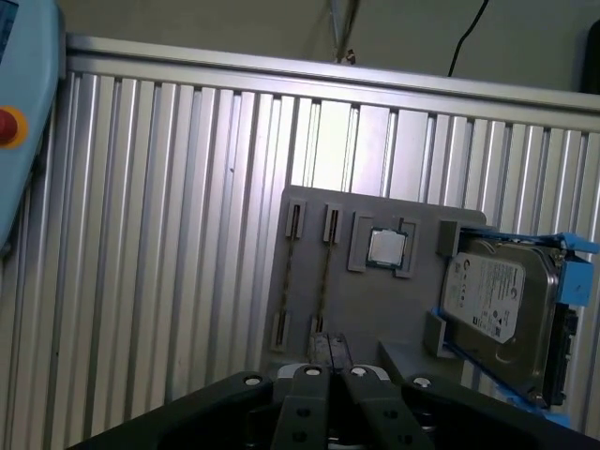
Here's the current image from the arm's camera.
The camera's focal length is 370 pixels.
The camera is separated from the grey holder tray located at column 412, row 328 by 370 millimetres.
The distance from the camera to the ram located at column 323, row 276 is 366 millimetres.
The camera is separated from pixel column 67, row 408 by 379 millimetres.
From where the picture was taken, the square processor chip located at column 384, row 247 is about 355 millimetres away.
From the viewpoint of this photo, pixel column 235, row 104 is 370 millimetres away.
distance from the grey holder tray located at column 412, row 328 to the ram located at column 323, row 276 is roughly 105 millimetres
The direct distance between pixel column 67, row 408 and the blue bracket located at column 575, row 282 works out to 463 millimetres.
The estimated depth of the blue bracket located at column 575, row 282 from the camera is 218 millimetres.
